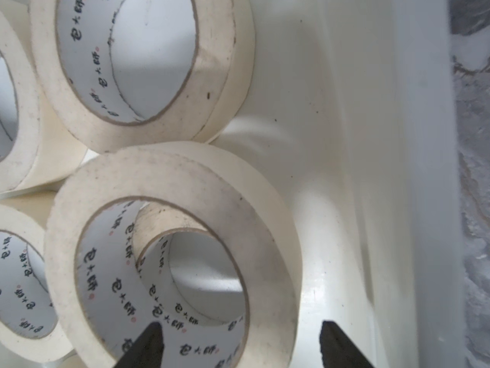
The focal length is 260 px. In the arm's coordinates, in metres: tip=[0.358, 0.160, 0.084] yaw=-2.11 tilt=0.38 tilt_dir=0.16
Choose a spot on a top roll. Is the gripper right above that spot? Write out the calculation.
Top roll: pixel (166, 174)
Going straight down, the gripper lands at: (245, 338)
Error right in the image ~ -0.028 m
Error up in the image ~ 0.057 m
Image right, in the arm's axes = (cos(yaw), sin(yaw)) = (cos(-2.11), sin(-2.11)) = (-0.513, -0.858)
Image up, in the arm's axes = (-sin(yaw), cos(yaw)) = (0.858, -0.513)
Move = error right * image right + error up * image up = -0.028 * (-0.513, -0.858) + 0.057 * (0.858, -0.513) = (0.063, -0.005) m
New position = tip + move = (0.358, 0.160) + (0.063, -0.005) = (0.421, 0.155) m
Length of the move = sqrt(0.063**2 + (-0.005)**2) = 0.063 m
Lined up (within 0.02 m)? 0.063 >= 0.02, so no
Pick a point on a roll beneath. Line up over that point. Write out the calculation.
Roll beneath: pixel (166, 220)
Going straight down, the gripper lands at: (245, 338)
Error right in the image ~ -0.052 m
Error up in the image ~ 0.028 m
Image right, in the arm's axes = (cos(yaw), sin(yaw)) = (cos(-2.11), sin(-2.11)) = (-0.513, -0.858)
Image up, in the arm's axes = (-sin(yaw), cos(yaw)) = (0.858, -0.513)
Move = error right * image right + error up * image up = -0.052 * (-0.513, -0.858) + 0.028 * (0.858, -0.513) = (0.051, 0.030) m
New position = tip + move = (0.358, 0.160) + (0.051, 0.030) = (0.409, 0.190) m
Length of the move = sqrt(0.051**2 + 0.030**2) = 0.059 m
Already lined up (within 0.02 m)? 0.059 >= 0.02, so no
